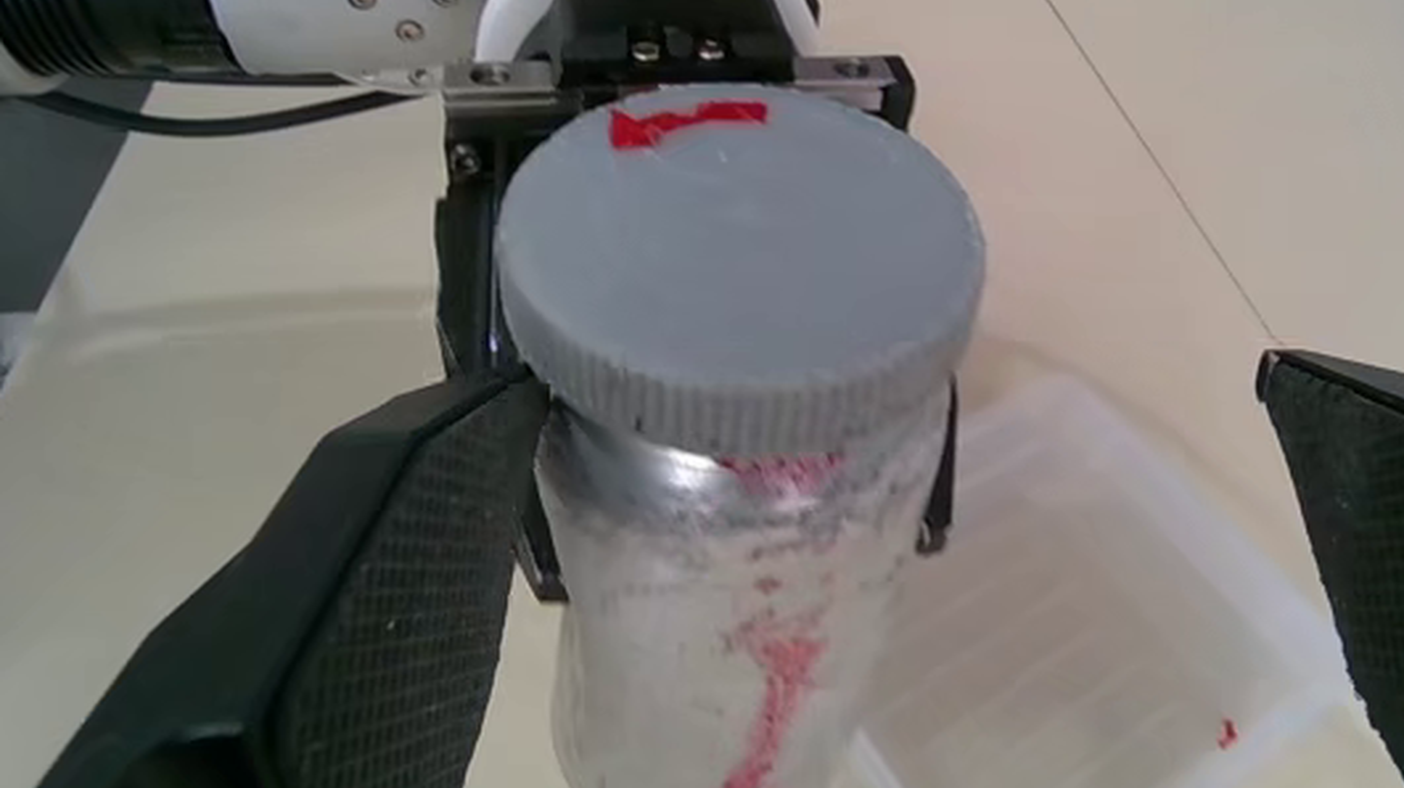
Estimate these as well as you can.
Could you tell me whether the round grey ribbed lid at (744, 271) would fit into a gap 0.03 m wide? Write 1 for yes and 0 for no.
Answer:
0
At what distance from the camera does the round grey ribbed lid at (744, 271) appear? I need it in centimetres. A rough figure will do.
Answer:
10 cm
